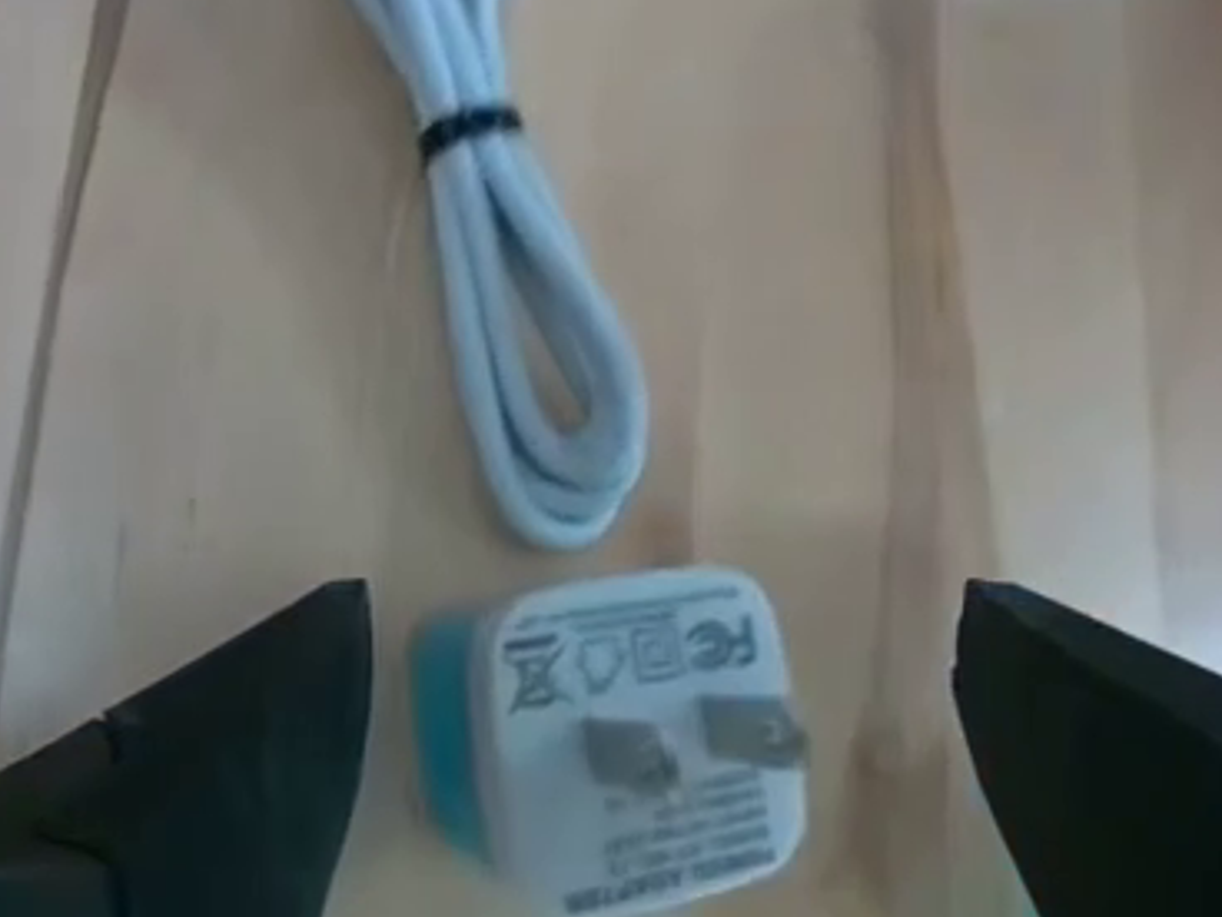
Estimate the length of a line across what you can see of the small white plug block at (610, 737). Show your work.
Physical size ≈ 3.3 cm
Edges: (579, 581), (645, 910)
Size in pixels = √((645 - 579)² + (910 - 581)²) = 336 px
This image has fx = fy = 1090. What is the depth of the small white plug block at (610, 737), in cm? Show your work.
Distance from the camera = focal length · physical size / size in pixels = 1090 · 3.3 / 336 = 10.7 cm
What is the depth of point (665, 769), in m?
0.109
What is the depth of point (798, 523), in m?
0.159
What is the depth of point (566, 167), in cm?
15.8
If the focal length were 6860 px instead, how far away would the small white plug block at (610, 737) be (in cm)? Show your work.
Distance from the camera = focal length · physical size / size in pixels = 6860 · 3.3 / 336 = 67.4 cm
